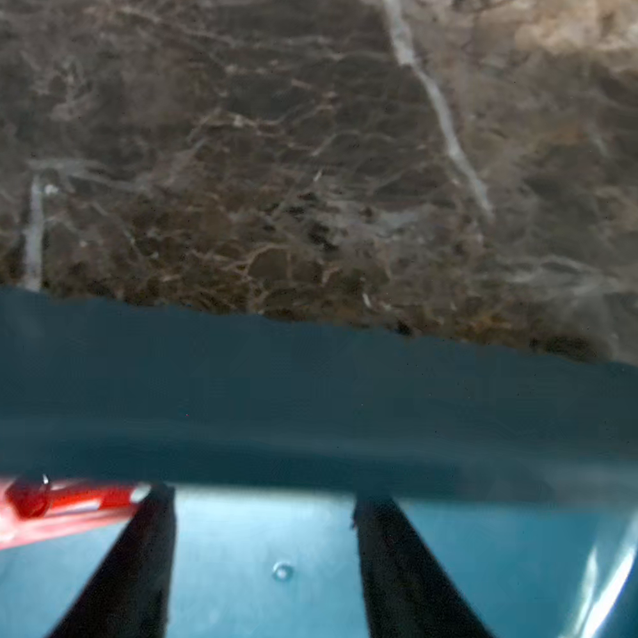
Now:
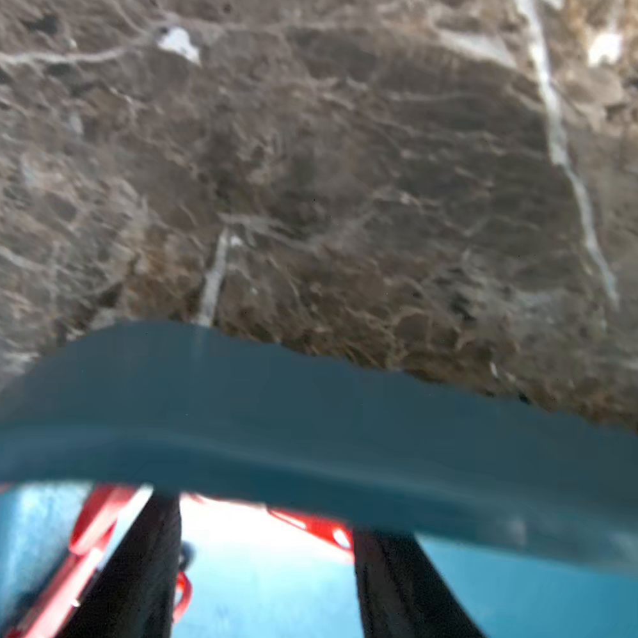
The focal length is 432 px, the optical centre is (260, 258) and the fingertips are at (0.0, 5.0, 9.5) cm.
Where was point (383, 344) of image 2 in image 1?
[240, 286]
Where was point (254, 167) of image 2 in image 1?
[56, 102]
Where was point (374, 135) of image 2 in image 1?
[189, 51]
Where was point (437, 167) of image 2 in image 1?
[268, 81]
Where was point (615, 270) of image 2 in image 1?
[484, 177]
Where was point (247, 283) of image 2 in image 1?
[73, 236]
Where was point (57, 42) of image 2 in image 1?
out of view
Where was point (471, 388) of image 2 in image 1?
[344, 323]
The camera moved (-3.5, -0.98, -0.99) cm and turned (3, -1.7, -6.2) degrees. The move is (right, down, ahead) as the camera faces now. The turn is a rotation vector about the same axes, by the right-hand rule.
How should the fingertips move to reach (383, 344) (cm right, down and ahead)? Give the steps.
Same point in image 1: (240, 286)
Lens distortion: small
Without the rotation = (240, 286) rotated by (-3, 1.7, 6.2) degrees = (249, 307)
Parallax in x = 249 − 383 = -134 px
Pixels from centre = 249 − 260 = -11 px
Depth = (focal length × move right − pixels from centre × move ahead) / parallax = (432 × (-3.5) − (-11) × (-0.99)) / (-134) = (-1512 − 10.89) / (-134) = -1522.89 / (-134) = 11.4 cm
Right of the camera ≈ 3.2 cm
Down from the camera ≈ 2.1 cm
From the fingertips = (right, down, depth) − fingertips = (3.2, 2.1, 11.4) − (0.0, 5.0, 9.5) = (3.2, -2.9, 1.9) cm
Would closing now pinch that exact spot? no
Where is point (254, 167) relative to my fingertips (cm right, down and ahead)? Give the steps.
Same point in image 1: (56, 102)
Lens distortion: small
Without the rotation = (56, 102) rotated by (-3, 1.7, 6.2) degrees = (91, 109)
Parallax in x = 91 − 254 = -163 px
Pixels from centre = 91 − 260 = -169 px
Depth = (focal length × move right − pixels from centre × move ahead) / parallax = (432 × (-3.5) − (-169) × (-0.99)) / (-163) = (-1512 − 167.31) / (-163) = -1679.31 / (-163) = 10.3 cm
Right of the camera ≈ -0.1 cm
Down from the camera ≈ -2.0 cm
From the fingertips = (right, down, depth) − fingertips = (-0.1, -2.0, 10.3) − (0.0, 5.0, 9.5) = (-0.1, -7.0, 0.8) cm
Would closing now pinch that exact spot? no
